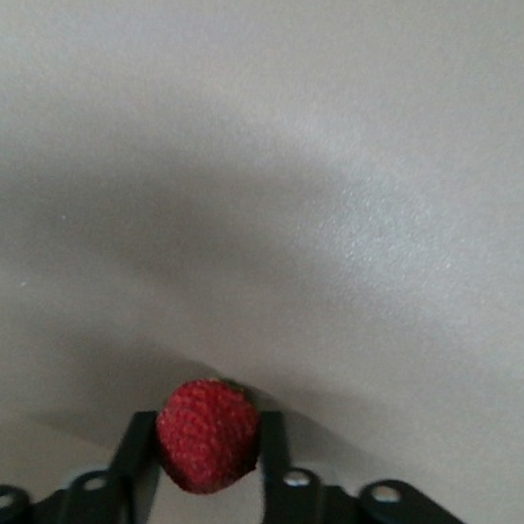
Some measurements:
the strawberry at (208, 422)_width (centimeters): 2.8
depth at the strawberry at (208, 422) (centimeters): 14.0
